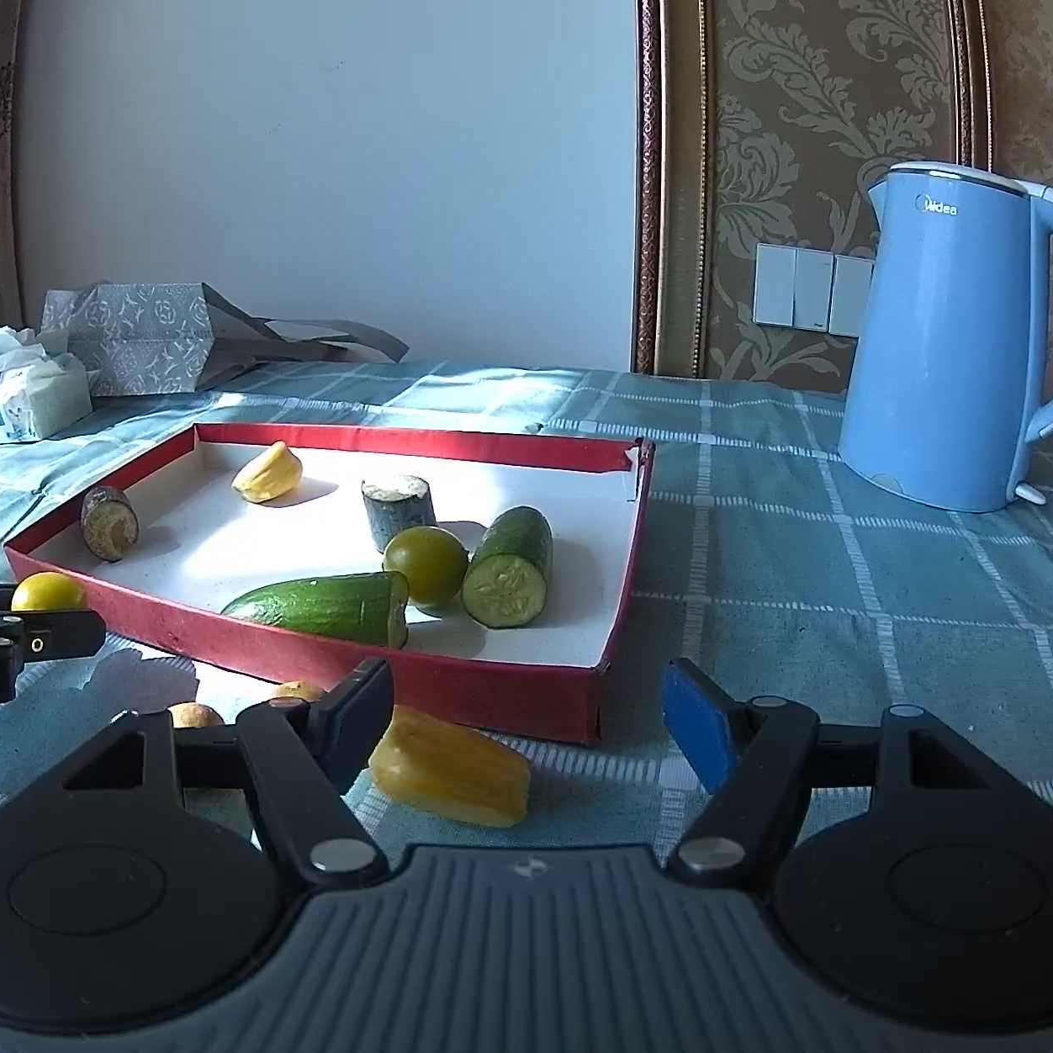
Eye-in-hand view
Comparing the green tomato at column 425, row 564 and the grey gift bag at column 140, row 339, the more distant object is the grey gift bag.
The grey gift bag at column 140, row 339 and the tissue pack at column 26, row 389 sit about 0.15 m from each other.
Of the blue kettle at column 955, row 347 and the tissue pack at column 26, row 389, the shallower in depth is the blue kettle.
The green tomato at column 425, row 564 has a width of 0.04 m.
